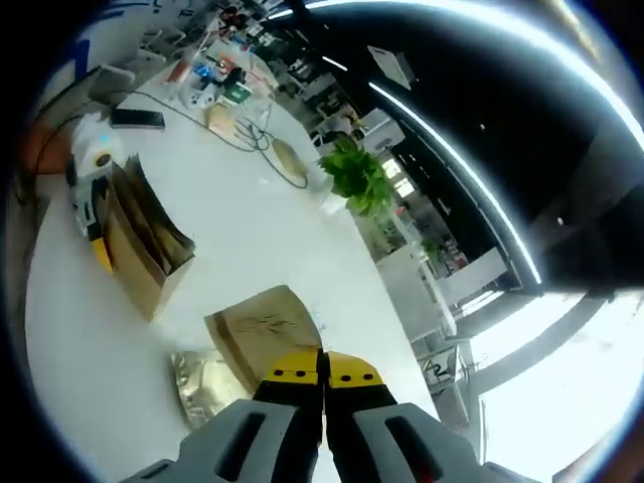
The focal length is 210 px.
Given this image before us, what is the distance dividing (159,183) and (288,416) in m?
0.438

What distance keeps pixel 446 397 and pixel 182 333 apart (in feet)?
5.343

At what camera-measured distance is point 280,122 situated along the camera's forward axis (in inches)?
45.75

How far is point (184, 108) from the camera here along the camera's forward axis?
44.1cm

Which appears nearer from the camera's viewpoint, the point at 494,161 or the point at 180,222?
the point at 180,222

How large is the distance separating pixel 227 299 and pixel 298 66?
6.646 meters

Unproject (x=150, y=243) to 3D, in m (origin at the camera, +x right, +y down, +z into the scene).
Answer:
(-0.139, -0.003, 0.120)

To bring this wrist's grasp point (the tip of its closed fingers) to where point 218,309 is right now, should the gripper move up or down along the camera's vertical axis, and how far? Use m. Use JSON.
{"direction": "down", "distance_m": 0.044}

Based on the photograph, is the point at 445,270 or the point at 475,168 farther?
the point at 445,270

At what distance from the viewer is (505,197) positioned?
8.343 ft

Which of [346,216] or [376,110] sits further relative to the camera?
[376,110]

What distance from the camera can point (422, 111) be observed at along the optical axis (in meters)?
3.343

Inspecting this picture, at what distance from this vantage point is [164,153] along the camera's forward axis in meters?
0.330

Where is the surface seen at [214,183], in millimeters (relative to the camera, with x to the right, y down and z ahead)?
(-277, -151, 436)

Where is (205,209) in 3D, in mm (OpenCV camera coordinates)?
(-258, -77, 379)

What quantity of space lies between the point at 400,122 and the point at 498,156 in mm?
2927

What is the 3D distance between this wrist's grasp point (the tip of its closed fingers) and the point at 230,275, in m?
0.302

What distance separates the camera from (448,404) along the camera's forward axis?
1.046 m

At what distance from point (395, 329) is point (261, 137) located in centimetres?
100.4

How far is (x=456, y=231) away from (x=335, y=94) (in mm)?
4817

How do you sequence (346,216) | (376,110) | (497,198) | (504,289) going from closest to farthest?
(346,216) < (497,198) < (504,289) < (376,110)

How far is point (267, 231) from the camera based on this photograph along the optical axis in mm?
515

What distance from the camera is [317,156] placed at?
1388mm

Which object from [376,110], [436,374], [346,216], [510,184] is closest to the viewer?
[346,216]

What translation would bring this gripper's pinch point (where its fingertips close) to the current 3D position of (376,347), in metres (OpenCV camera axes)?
(0.135, 0.271, 0.505)

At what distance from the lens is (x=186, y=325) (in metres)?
0.237

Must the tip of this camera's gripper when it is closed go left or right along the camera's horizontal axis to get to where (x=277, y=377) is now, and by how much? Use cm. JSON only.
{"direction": "left", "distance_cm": 3.4}
